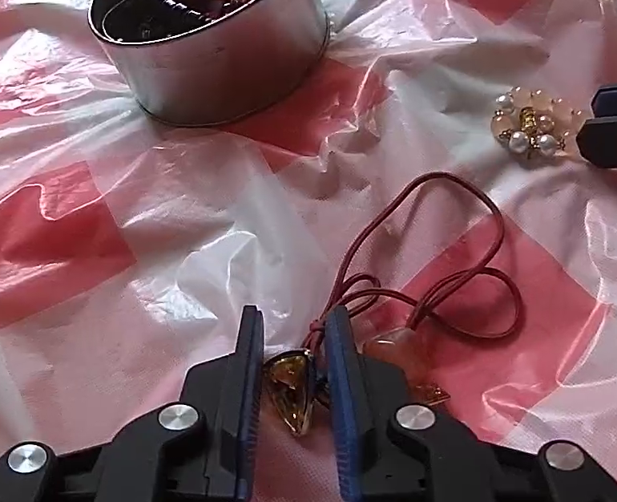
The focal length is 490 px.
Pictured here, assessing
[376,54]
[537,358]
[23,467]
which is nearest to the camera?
[23,467]

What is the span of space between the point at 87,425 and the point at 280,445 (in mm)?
57

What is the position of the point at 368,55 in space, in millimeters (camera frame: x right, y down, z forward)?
(24, -75, 179)

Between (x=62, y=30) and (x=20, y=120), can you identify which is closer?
(x=20, y=120)

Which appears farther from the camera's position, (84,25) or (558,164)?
(84,25)

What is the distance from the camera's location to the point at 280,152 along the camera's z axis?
0.162 meters

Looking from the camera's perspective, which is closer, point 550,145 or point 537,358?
point 537,358

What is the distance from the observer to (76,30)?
0.224 meters

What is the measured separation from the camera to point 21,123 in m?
0.186

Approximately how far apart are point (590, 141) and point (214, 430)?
0.137 meters

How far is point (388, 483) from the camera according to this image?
7.1cm

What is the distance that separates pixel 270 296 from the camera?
0.457 feet

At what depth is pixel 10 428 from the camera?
0.124 meters

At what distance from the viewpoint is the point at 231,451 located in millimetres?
77

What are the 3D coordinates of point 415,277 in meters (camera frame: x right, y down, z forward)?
(0.031, 0.008, 0.142)

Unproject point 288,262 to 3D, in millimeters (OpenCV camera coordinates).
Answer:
(-6, 3, 146)

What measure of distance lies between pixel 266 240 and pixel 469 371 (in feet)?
0.233

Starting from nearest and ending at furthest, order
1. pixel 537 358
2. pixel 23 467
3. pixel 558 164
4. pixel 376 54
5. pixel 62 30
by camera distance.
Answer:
pixel 23 467 < pixel 537 358 < pixel 558 164 < pixel 376 54 < pixel 62 30

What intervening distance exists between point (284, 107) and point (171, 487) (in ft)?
0.475

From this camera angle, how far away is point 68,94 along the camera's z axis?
0.202 m

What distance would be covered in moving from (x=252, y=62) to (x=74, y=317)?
0.109 meters

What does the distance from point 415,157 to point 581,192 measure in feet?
0.187

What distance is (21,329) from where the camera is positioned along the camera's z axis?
5.21 inches
